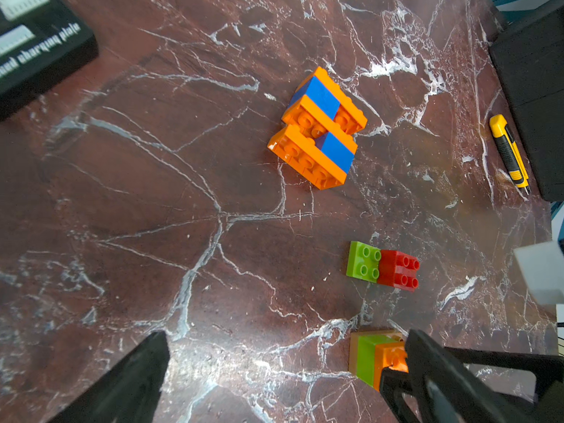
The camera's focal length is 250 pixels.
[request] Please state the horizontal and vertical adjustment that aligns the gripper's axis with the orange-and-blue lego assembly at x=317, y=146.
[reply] The sideways and vertical offset from the gripper's axis to the orange-and-blue lego assembly at x=317, y=146 is 2.7 centimetres right and 3.5 centimetres up.
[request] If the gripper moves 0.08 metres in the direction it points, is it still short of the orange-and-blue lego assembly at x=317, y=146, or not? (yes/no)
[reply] Yes.
